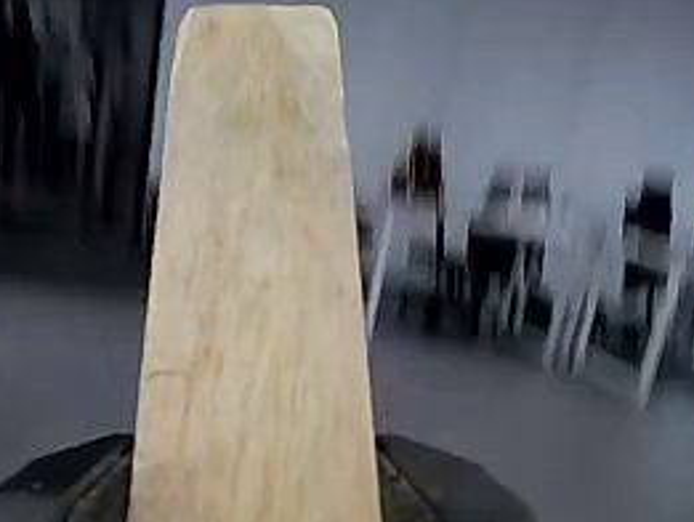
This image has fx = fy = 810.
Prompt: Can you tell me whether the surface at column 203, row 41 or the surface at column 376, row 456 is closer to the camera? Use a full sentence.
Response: Comparing the surface at column 203, row 41 and the surface at column 376, row 456, the smaller distance from the camera belongs to the surface at column 376, row 456.

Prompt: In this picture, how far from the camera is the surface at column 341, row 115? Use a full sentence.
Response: The z-distance from the camera to the surface at column 341, row 115 is 0.129 meters.

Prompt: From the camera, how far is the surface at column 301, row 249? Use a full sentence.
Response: The depth of the surface at column 301, row 249 is 0.114 meters.

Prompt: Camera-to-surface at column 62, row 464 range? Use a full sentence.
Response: The surface at column 62, row 464 is at a depth of 0.084 meters.

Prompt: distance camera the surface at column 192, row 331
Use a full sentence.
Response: Seen from the camera, the surface at column 192, row 331 lies at a depth of 0.103 meters.

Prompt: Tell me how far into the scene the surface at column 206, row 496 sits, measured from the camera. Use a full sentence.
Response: Seen from the camera, the surface at column 206, row 496 lies at a depth of 0.088 meters.

